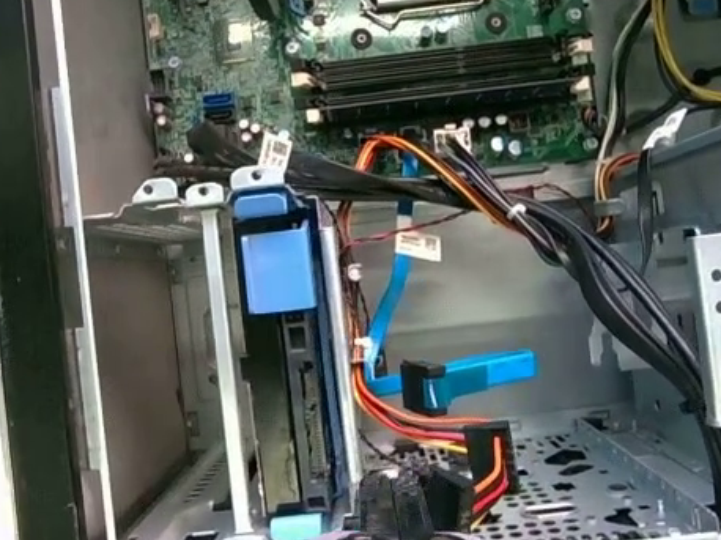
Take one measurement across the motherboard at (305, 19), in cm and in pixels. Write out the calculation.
True span: about 24.4 cm
Endpoints: (144, 19), (584, 19)
Apparent span = 584 - 144 = 440 px
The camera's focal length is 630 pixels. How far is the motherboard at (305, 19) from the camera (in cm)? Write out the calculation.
Depth = focal length * true span / apparent span = 630 * 24.4 / 440 = 34.9 cm
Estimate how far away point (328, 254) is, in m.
0.21
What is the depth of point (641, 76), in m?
0.35
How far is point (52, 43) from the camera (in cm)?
19.6
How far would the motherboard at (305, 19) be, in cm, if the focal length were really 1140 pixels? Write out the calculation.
Depth = focal length * true span / apparent span = 1140 * 24.4 / 440 = 63.2 cm
